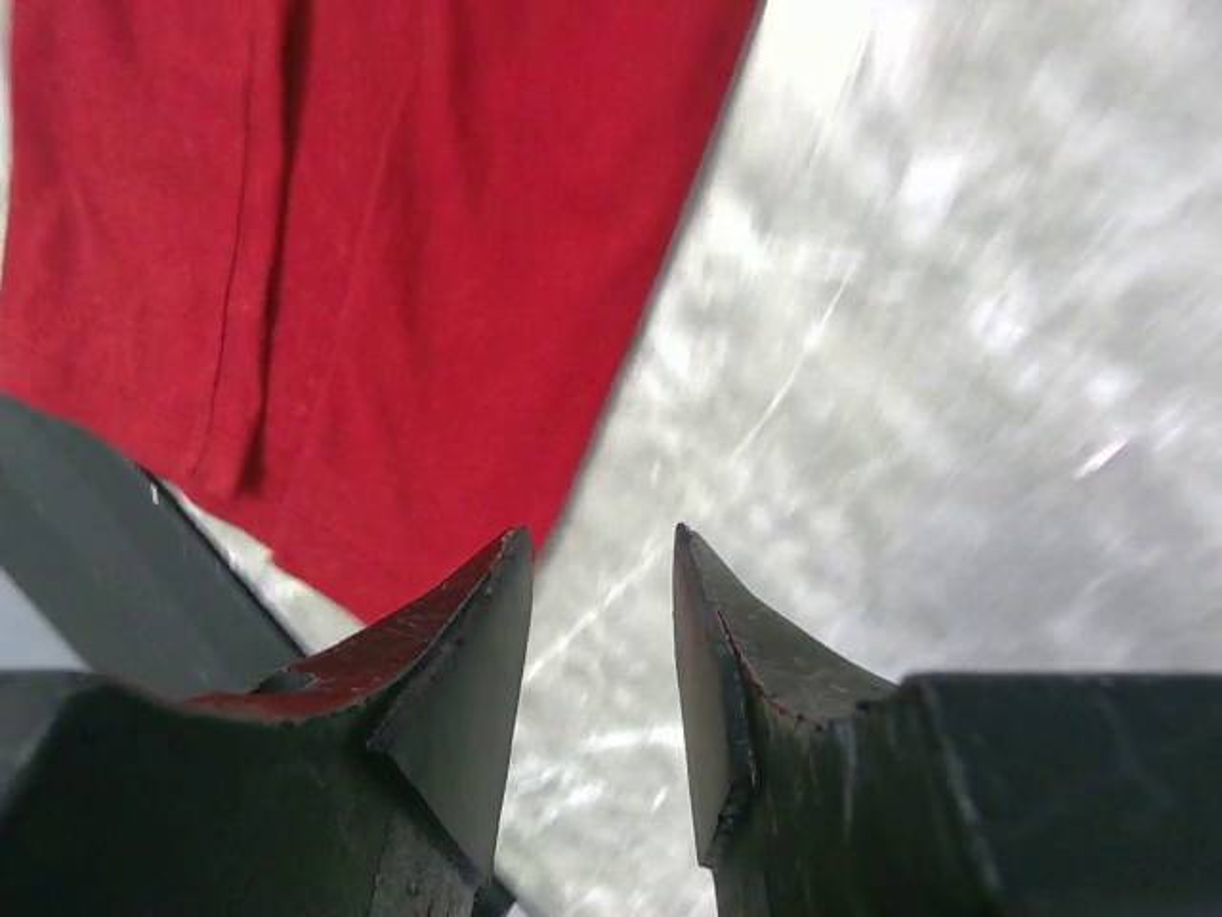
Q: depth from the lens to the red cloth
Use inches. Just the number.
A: 9.9
